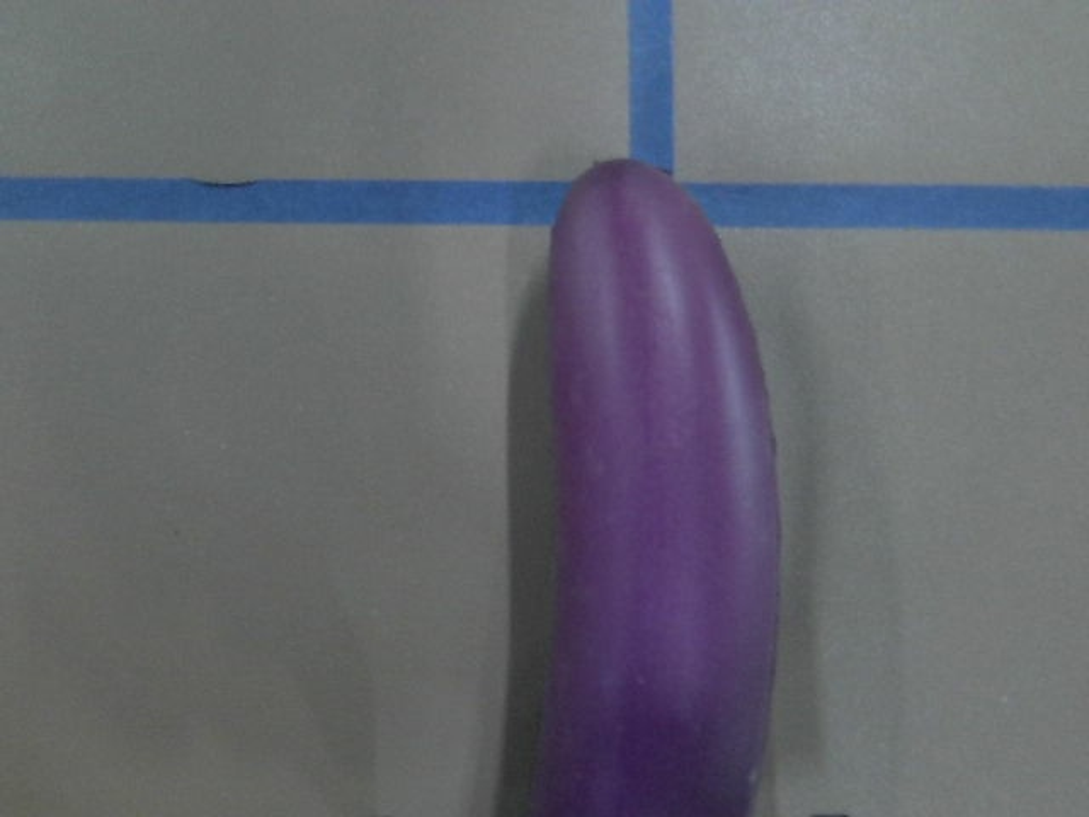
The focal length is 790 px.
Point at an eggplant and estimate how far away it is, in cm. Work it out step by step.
Pixel: (667, 497)
Edges: (556, 487), (776, 494)
Apparent span = √((776 − 556)² + (494 − 487)²) = 220 px
Actual span ≈ 4.0 cm
Distance = focal length × actual span / apparent span = 790 × 4.0 / 220 = 14.4 cm
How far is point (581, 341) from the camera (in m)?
0.14
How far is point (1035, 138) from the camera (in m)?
0.18
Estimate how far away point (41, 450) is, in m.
0.18
